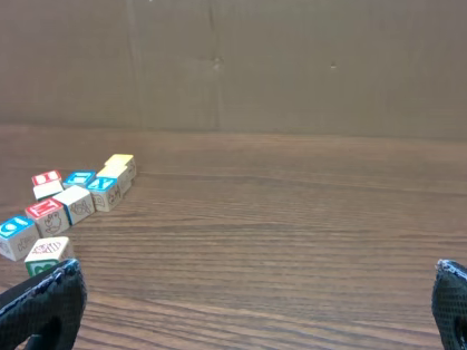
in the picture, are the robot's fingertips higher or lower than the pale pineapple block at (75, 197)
lower
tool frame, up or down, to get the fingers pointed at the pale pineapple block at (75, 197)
down
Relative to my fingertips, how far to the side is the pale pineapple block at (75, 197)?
211 millimeters left
